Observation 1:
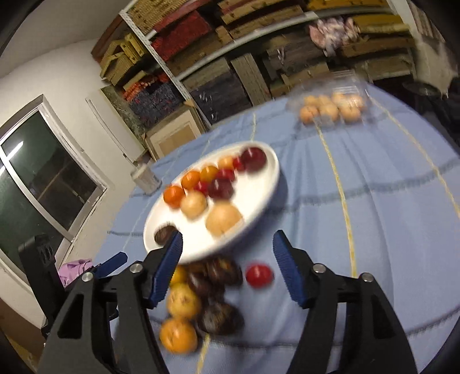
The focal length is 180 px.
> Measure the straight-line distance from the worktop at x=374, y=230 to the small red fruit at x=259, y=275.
Approximately 12.8 centimeters.
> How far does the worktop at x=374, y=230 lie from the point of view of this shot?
Approximately 13.0 centimeters.
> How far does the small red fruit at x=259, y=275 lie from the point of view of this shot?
Approximately 15.4 centimeters.
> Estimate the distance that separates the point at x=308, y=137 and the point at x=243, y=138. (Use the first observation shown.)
Approximately 17.8 centimeters.
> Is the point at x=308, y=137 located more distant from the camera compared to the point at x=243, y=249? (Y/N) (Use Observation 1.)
Y.
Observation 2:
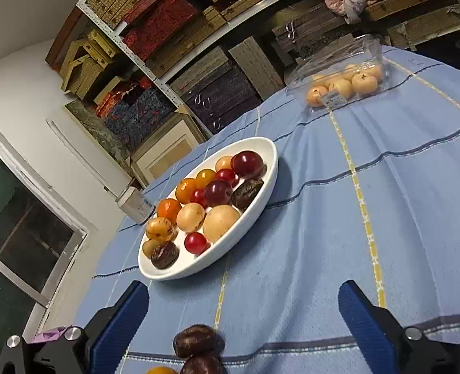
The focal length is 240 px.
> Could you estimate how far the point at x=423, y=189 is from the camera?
Approximately 15.0 centimeters.
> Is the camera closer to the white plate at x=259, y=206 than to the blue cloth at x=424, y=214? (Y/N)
N.
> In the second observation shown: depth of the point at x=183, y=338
Approximately 16.8 centimeters.
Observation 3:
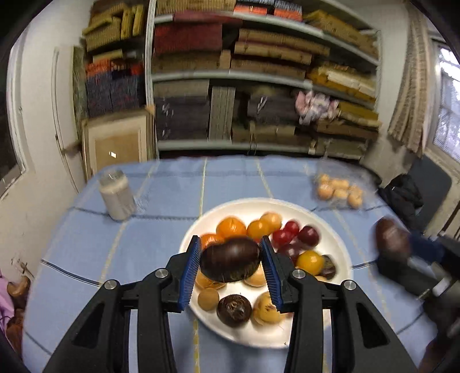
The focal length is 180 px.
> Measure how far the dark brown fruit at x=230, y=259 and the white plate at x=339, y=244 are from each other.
Approximately 23.3 centimeters.
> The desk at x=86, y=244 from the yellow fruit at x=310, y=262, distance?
Approximately 38.0 centimeters.
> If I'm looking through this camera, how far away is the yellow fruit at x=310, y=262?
Approximately 20.0 centimeters.
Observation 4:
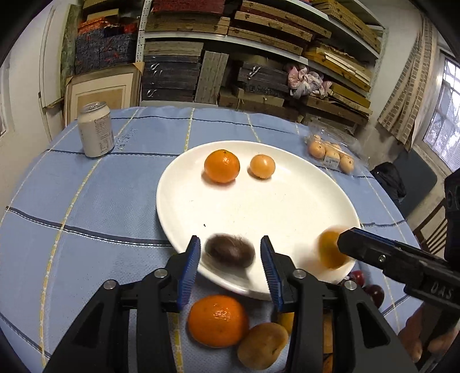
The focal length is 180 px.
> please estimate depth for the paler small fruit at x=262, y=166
Approximately 25.8 centimeters.
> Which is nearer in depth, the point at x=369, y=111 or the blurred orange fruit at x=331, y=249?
The blurred orange fruit at x=331, y=249.
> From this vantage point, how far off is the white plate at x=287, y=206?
Approximately 23.9 centimeters.
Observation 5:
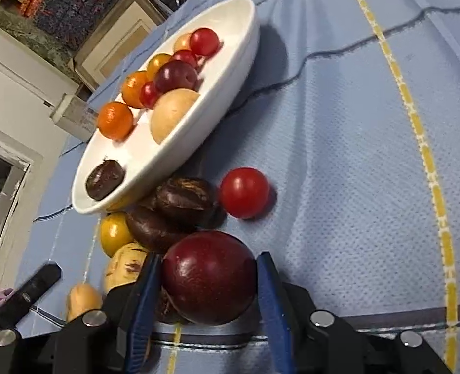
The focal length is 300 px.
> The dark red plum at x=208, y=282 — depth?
Approximately 10.7 centimeters.
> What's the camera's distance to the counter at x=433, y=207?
Approximately 10.5 centimeters.
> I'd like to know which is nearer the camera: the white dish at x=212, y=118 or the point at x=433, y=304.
The point at x=433, y=304.
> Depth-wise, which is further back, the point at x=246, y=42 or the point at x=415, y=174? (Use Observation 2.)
The point at x=246, y=42.
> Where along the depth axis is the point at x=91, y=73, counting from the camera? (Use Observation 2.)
Approximately 138.3 centimeters.
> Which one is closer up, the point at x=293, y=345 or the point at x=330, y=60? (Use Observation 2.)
The point at x=293, y=345.
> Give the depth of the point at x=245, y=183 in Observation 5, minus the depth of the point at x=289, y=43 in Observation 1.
-65.0 centimeters.
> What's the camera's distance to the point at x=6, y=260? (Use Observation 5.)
Approximately 105.8 centimeters.
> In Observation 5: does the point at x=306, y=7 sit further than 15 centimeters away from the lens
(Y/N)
Y.
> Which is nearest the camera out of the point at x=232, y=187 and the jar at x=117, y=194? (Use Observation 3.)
The jar at x=117, y=194.
